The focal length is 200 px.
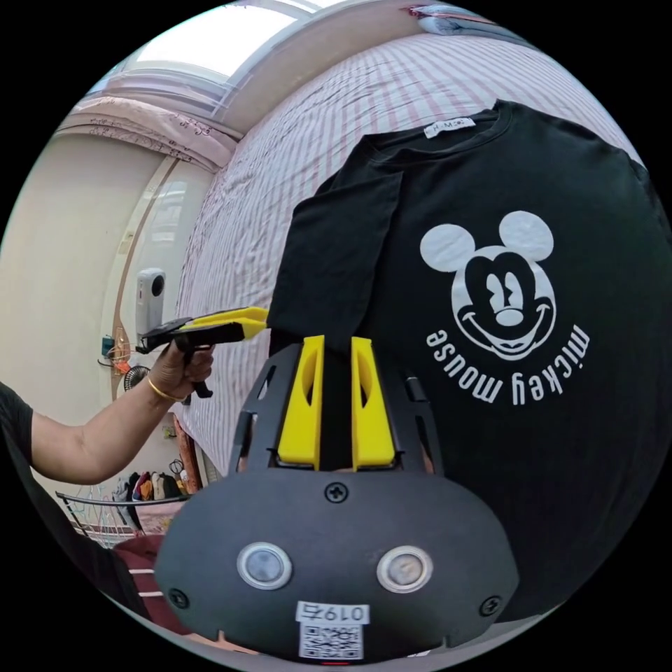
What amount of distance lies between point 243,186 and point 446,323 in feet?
2.773

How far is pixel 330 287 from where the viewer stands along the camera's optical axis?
8.70 inches

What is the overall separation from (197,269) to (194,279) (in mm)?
58

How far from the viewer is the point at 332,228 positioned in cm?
22.8

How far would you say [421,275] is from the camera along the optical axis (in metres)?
0.154

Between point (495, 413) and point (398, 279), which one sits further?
point (398, 279)

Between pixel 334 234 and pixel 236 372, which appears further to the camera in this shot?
pixel 236 372

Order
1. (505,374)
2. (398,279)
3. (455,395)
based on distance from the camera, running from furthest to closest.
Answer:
(398,279)
(455,395)
(505,374)

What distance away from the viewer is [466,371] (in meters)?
0.126

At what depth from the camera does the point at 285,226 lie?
329 mm

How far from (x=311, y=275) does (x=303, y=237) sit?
0.074 meters

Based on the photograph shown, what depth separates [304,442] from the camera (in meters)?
0.063

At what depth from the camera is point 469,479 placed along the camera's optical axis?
11.1 centimetres

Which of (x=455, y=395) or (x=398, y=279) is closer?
(x=455, y=395)

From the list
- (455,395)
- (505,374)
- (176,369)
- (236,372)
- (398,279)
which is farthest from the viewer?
(236,372)

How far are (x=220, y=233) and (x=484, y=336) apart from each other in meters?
0.862

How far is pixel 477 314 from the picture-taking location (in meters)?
0.124

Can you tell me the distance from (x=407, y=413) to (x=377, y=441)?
1.8cm

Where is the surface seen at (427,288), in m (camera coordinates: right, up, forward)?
(0.075, 0.043, 0.150)

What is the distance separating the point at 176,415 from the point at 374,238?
136.9cm

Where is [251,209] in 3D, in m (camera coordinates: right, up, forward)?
(-0.237, 0.363, 0.443)

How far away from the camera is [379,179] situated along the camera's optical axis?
0.185m

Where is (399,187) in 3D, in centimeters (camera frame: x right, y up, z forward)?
(6.7, 16.5, 16.9)
